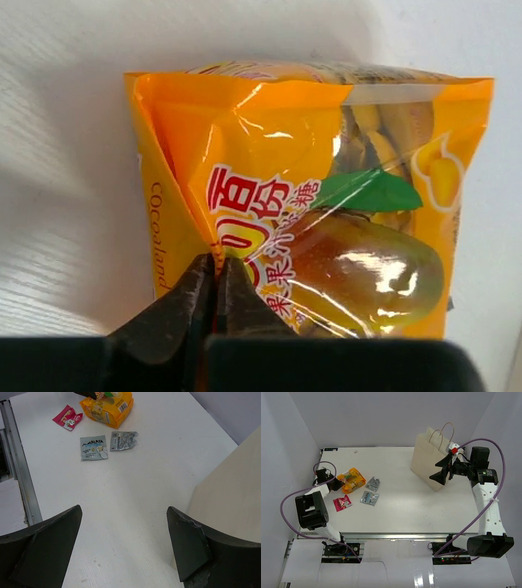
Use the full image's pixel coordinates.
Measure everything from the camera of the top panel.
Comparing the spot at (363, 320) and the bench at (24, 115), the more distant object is the spot at (363, 320).
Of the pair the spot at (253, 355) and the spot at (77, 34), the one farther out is the spot at (77, 34).
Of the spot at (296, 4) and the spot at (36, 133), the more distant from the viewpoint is the spot at (296, 4).
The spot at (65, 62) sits 14.5 cm from the camera.
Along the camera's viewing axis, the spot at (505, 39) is 32.2 cm out.
